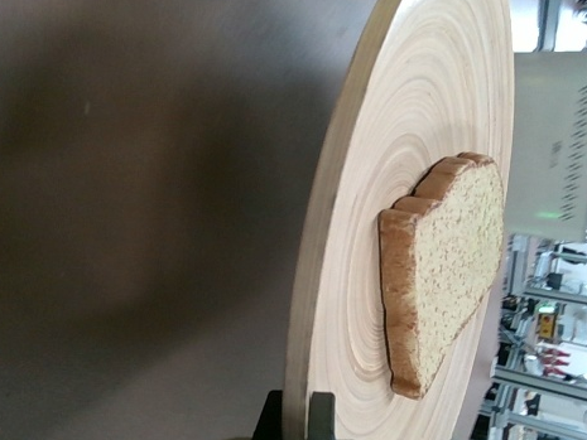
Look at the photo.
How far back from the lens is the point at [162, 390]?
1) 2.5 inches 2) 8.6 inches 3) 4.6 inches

2

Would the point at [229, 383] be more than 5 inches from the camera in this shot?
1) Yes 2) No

1

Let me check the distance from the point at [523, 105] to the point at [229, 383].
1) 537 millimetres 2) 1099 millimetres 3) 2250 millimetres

1

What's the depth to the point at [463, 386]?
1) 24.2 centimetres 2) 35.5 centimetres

2

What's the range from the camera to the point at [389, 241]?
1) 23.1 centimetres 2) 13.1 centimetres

1

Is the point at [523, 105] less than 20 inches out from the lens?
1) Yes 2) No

2

